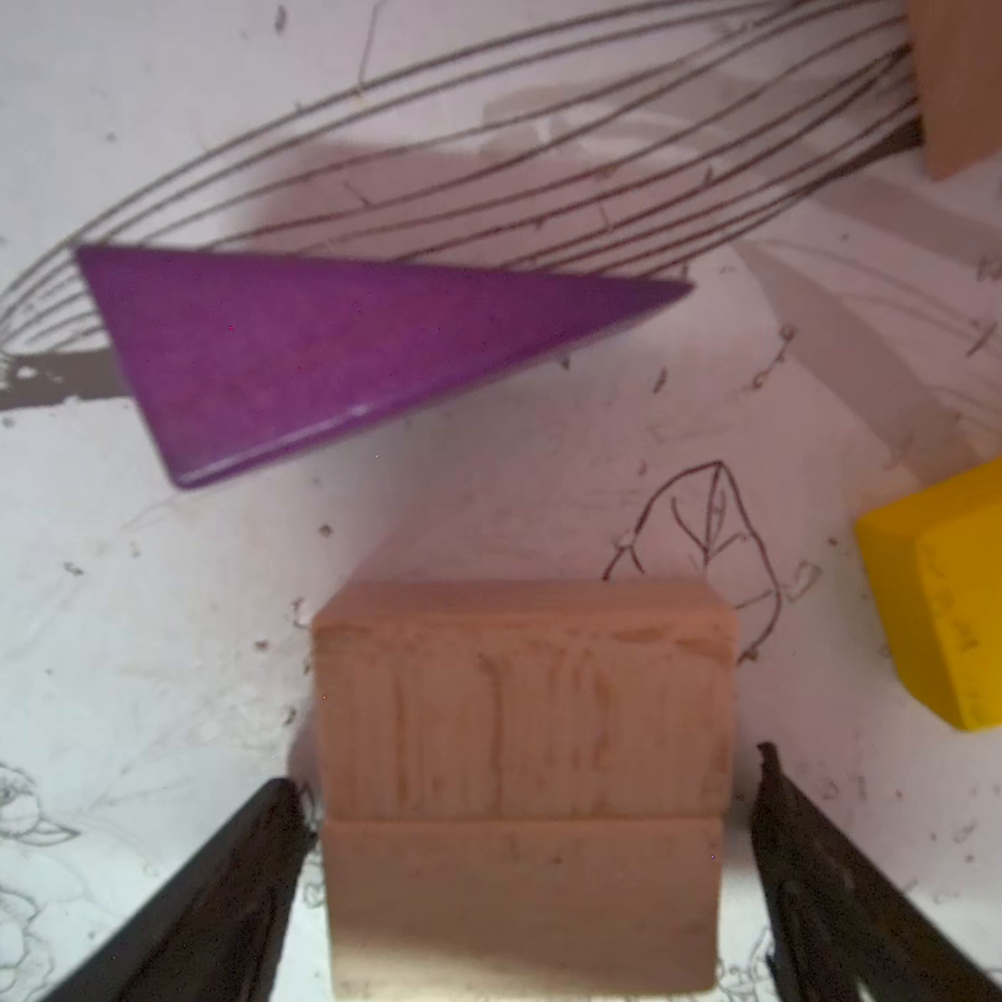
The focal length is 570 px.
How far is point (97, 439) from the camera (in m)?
0.089
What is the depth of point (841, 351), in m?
0.086
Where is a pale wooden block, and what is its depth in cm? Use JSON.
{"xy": [472, 909], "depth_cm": 8.5}
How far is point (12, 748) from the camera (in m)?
0.097
